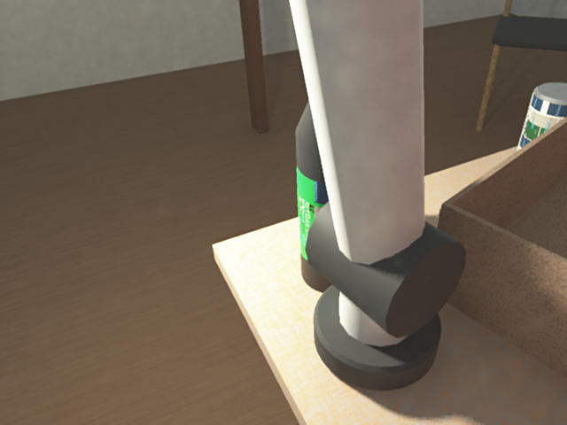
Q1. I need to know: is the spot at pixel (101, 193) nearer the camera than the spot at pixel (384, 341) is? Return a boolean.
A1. false

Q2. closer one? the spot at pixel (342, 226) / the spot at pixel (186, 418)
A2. spot at pixel (342, 226)

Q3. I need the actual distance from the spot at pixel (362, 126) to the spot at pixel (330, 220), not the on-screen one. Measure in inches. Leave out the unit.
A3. 5.4

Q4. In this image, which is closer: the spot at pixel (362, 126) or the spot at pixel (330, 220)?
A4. spot at pixel (362, 126)

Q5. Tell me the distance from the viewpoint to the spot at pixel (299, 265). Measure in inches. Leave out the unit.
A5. 22.7

